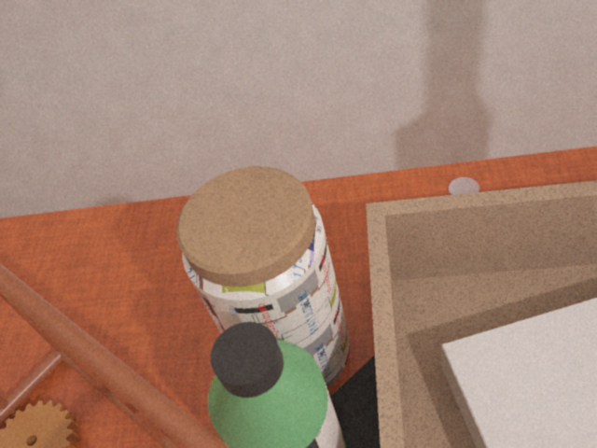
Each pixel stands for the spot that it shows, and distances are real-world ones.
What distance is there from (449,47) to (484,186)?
0.292m

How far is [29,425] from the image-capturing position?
39.7 cm

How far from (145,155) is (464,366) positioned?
23.86 inches

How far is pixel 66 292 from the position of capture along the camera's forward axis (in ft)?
1.573

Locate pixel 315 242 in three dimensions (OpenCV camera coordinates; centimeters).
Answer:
(0.9, 0.9, 30.3)

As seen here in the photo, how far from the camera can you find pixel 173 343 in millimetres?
431

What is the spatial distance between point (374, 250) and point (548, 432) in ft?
0.437

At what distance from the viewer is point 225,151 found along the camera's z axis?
2.735ft

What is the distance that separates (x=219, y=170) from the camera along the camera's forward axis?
86.2 cm

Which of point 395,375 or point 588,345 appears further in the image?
point 588,345

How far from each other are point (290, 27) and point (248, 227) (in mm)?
450

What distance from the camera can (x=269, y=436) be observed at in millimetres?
271

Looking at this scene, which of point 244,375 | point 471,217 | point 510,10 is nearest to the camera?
point 244,375

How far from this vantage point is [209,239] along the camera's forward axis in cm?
29.4

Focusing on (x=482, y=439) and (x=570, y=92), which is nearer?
(x=482, y=439)

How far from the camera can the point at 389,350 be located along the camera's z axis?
0.316m

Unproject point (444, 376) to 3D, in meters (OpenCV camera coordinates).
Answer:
(0.091, 0.095, 0.377)

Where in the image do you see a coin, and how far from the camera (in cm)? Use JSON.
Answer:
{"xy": [463, 186], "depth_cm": 47.2}
